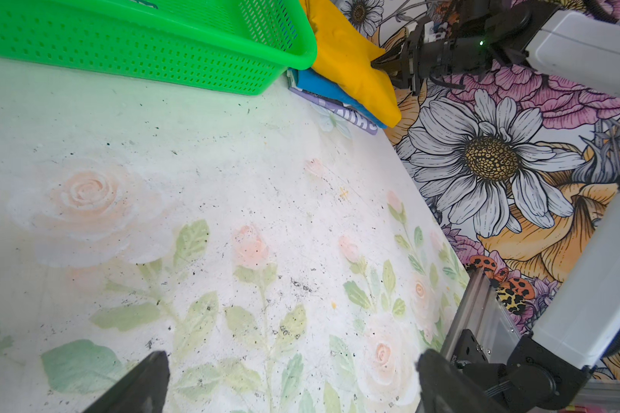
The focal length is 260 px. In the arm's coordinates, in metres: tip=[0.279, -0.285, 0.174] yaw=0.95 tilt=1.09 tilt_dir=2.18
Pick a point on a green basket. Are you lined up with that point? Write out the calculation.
Green basket: pixel (221, 45)
Where the gripper would land, going straight down: (186, 375)
Offset right in the picture ≈ -0.040 m (measured parallel to the ground, though from here the point appears right of the landing spot)
Offset up in the picture ≈ 0.257 m
Picture right, in the arm's axes = (cos(yaw), sin(yaw)) = (cos(0.95), sin(0.95)) = (0.582, 0.813)
Picture up, in the arm's axes = (-sin(yaw), cos(yaw)) = (-0.813, 0.582)
Move = offset right * picture right + offset up * picture up = -0.040 * (0.582, 0.813) + 0.257 * (-0.813, 0.582) = (-0.232, 0.117) m
New position = tip + move = (0.279, -0.285) + (-0.232, 0.117) = (0.047, -0.168) m
Distance to move = sqrt((-0.232)^2 + 0.117^2) = 0.260 m
Lined up (within 0.02 m)? 0.260 >= 0.02, so no
